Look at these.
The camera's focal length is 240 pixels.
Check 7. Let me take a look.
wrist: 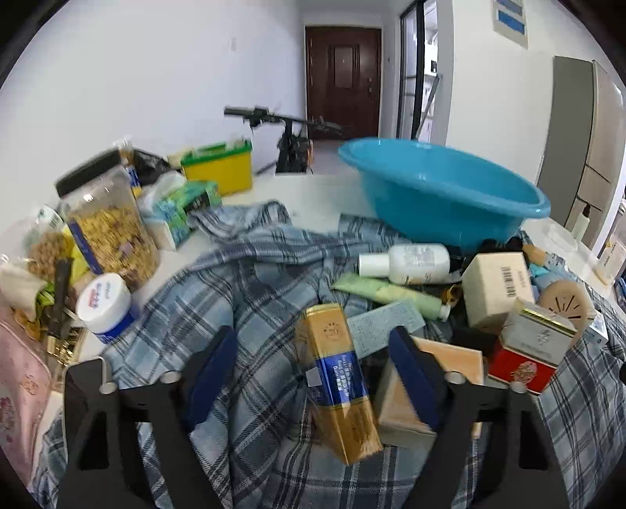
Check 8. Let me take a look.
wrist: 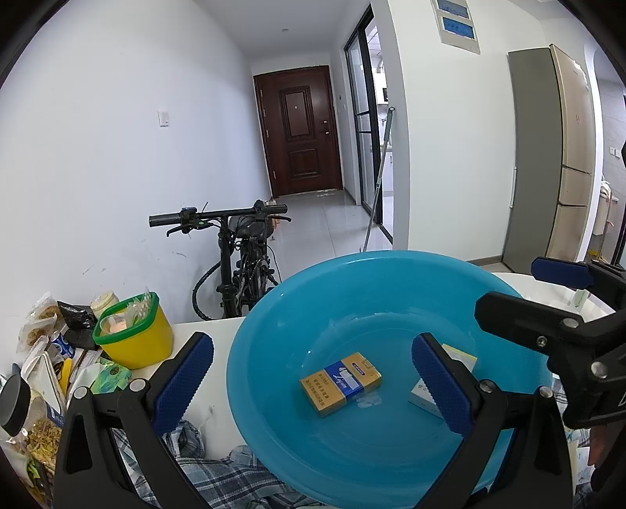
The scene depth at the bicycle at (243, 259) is 1165mm.
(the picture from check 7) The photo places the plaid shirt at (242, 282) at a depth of 222mm.
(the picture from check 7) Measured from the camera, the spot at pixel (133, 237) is 225mm away.
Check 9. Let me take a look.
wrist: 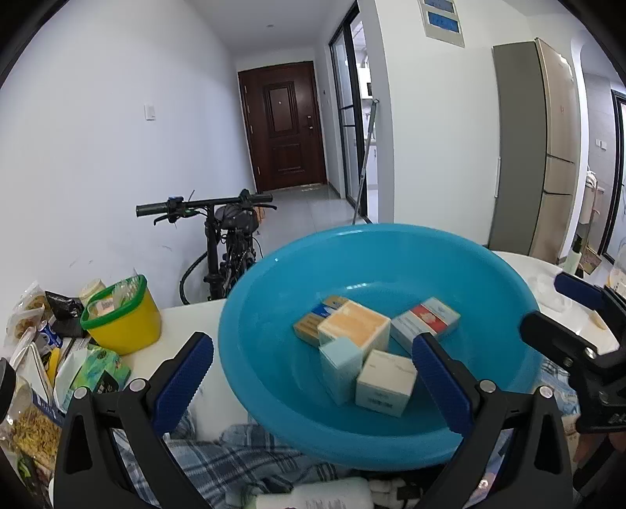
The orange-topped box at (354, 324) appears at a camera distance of 235mm.
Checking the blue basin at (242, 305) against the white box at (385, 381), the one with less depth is the white box.
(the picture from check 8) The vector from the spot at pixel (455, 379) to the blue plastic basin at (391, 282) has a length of 296mm.
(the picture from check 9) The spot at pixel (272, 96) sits 3133mm from the camera.
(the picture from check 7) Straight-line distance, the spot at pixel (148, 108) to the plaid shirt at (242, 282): 699mm.
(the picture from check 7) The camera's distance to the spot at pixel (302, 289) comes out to 216mm.
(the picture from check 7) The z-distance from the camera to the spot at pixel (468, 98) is 1017mm.
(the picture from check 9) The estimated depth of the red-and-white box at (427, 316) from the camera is 283mm.
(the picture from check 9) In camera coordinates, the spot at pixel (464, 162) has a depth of 1312mm.
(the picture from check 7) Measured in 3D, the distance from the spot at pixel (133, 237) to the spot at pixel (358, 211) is 325mm.
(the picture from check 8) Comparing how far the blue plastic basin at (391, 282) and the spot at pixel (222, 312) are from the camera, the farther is the spot at pixel (222, 312).
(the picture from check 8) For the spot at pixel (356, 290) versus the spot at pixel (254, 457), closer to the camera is the spot at pixel (254, 457).
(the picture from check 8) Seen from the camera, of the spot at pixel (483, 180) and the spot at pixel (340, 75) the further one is the spot at pixel (340, 75).
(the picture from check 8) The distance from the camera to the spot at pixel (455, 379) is 70mm.
